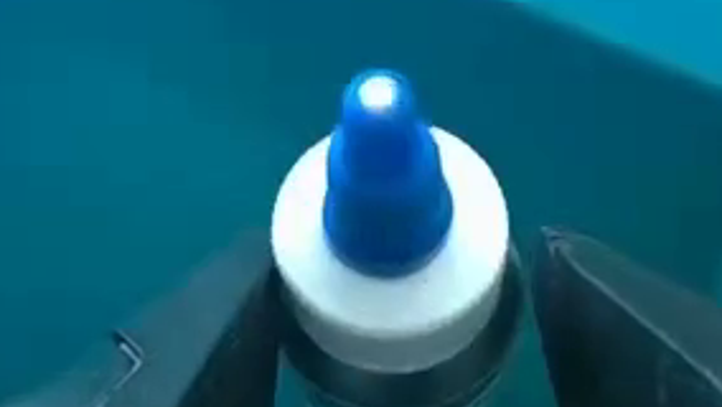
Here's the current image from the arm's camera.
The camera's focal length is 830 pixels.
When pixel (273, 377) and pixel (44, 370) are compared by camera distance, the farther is pixel (44, 370).
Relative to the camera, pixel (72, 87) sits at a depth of 222 millimeters.
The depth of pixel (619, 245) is 194 millimeters.
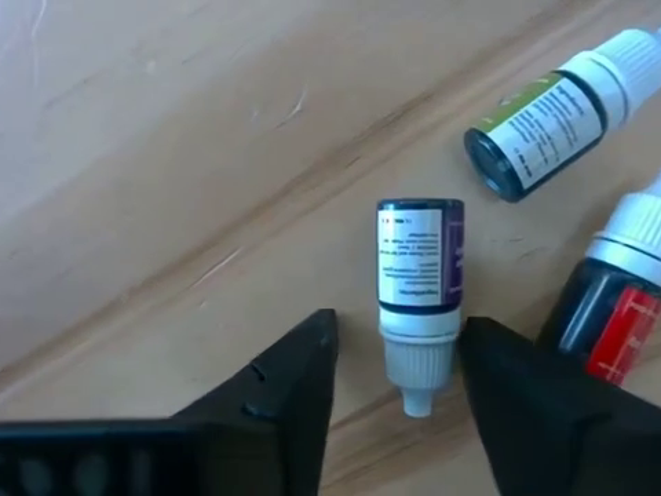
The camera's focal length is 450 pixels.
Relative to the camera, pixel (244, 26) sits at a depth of 112 millimeters.
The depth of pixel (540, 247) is 107 millimeters.
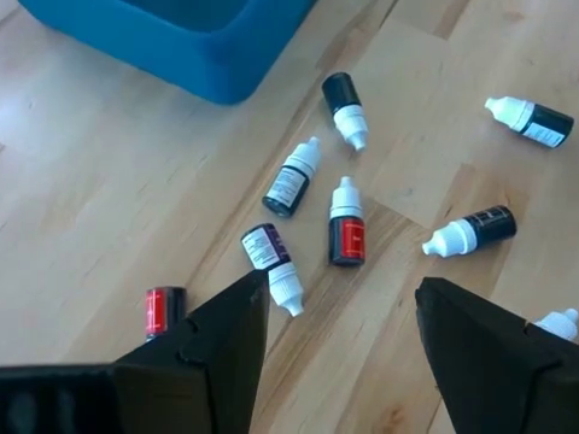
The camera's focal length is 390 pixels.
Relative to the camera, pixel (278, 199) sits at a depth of 209 millimeters.
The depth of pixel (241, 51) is 212 millimeters.
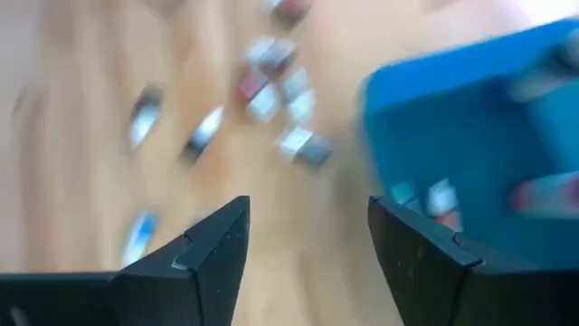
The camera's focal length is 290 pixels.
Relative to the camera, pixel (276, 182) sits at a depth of 274 millimeters.
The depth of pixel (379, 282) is 256 millimeters.
